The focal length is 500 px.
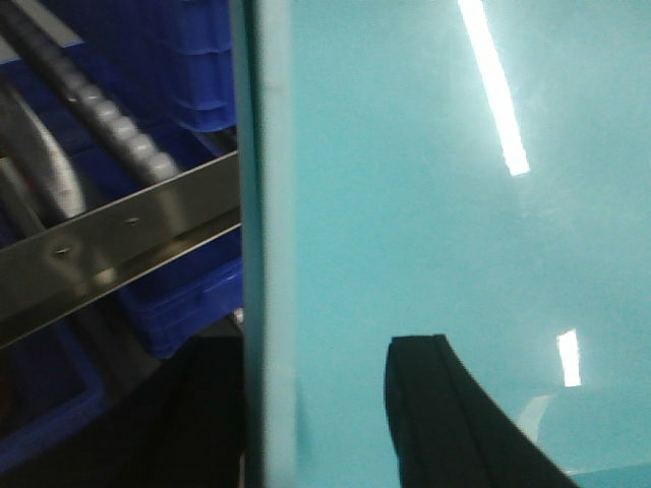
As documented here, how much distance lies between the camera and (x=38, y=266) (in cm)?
38.1

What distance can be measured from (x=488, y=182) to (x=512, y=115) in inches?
1.12

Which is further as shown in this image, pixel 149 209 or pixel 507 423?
pixel 149 209

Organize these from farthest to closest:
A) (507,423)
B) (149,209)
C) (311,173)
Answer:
(149,209)
(311,173)
(507,423)

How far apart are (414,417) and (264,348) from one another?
0.028m

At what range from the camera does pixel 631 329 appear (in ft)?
0.678

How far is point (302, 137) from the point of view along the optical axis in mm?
162

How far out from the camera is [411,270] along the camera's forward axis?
180mm

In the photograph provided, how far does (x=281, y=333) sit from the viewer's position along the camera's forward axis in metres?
0.091

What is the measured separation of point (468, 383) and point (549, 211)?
0.131 metres

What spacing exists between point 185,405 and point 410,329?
0.116 m

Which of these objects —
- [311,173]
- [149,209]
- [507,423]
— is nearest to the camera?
[507,423]

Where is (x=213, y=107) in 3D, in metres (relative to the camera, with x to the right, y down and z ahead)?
(-0.096, -0.109, 0.479)

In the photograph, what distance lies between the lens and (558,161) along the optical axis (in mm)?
197

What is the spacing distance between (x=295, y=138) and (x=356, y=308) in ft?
0.203

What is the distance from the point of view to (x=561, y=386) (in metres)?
0.202

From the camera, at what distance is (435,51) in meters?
0.174

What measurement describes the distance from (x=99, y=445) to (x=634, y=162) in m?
0.220

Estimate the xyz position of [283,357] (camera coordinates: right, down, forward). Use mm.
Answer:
(-5, 24, 89)

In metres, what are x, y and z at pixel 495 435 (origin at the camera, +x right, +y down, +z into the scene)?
(0.027, 0.032, 0.076)

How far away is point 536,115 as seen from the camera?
0.194m

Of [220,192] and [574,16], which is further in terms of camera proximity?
[220,192]

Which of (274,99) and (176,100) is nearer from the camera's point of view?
(274,99)
